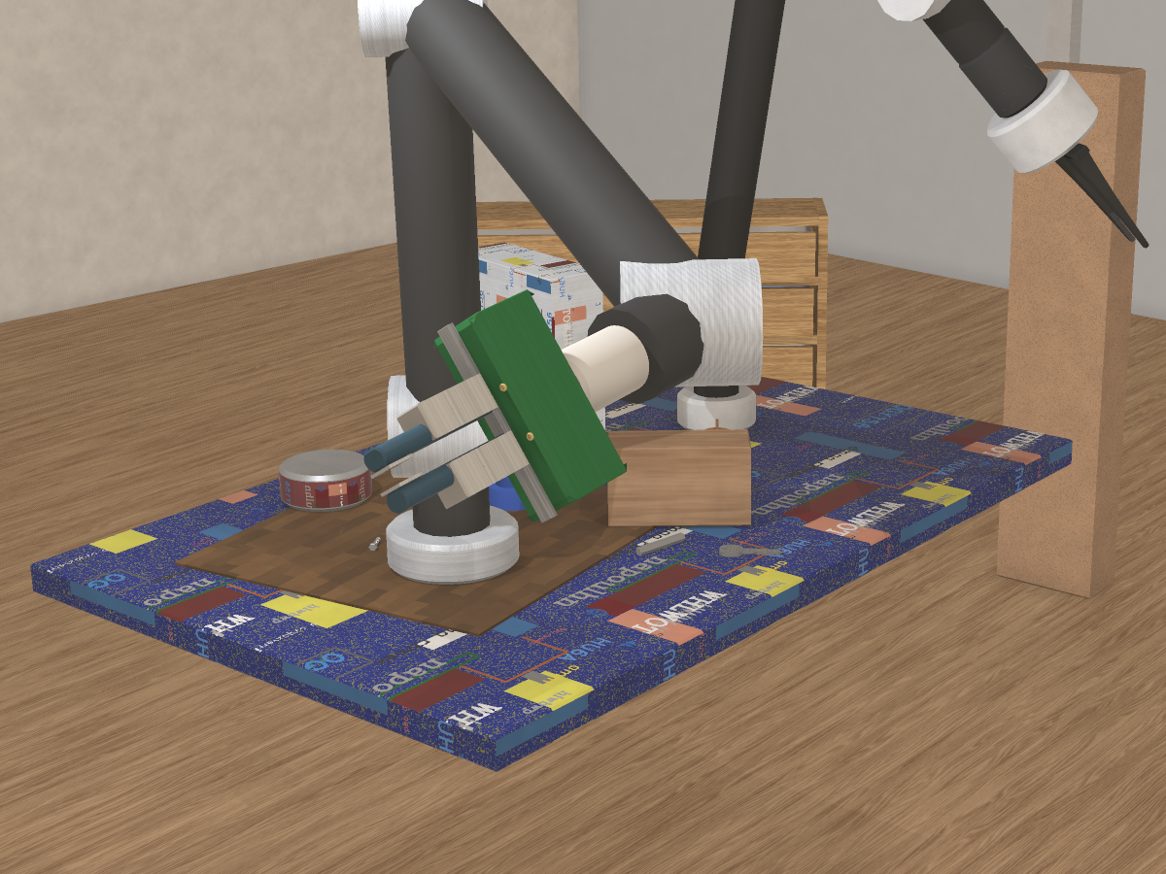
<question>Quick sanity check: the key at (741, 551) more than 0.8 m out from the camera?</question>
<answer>yes</answer>
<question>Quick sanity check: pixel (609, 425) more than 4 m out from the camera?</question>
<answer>no</answer>
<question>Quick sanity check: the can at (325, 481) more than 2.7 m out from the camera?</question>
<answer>no</answer>
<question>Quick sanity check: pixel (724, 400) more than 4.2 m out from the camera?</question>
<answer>no</answer>
